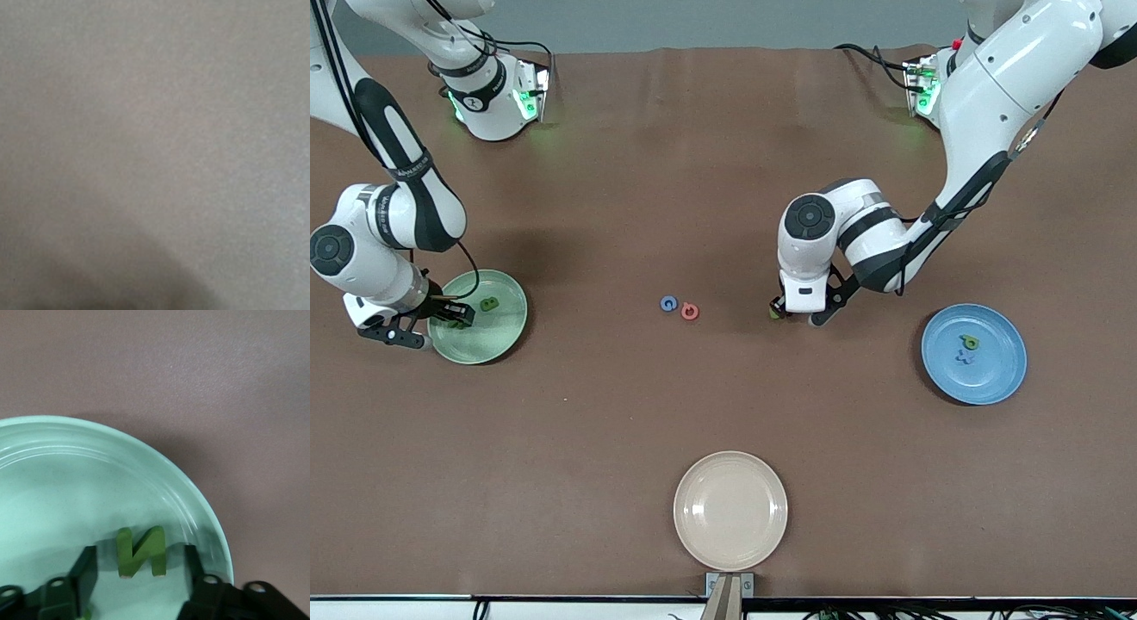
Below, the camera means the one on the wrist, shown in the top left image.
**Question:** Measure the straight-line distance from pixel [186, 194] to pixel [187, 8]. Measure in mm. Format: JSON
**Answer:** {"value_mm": 49}

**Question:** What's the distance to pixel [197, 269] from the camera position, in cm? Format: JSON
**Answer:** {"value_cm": 14.8}

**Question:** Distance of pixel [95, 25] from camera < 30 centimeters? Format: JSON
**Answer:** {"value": true}

